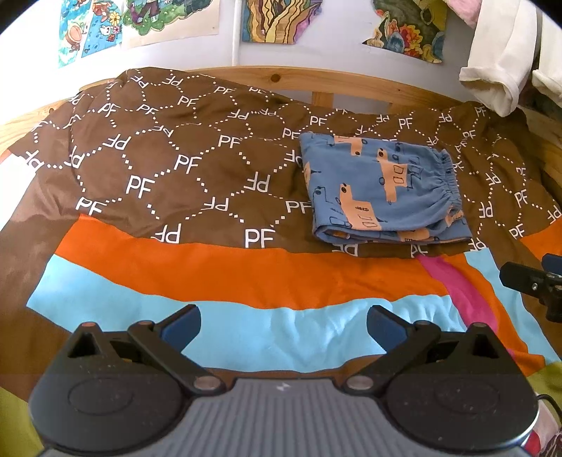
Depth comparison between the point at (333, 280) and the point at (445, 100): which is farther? point at (445, 100)
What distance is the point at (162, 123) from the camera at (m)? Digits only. 0.325
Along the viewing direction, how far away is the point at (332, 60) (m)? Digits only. 0.504
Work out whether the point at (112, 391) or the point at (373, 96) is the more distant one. point at (373, 96)
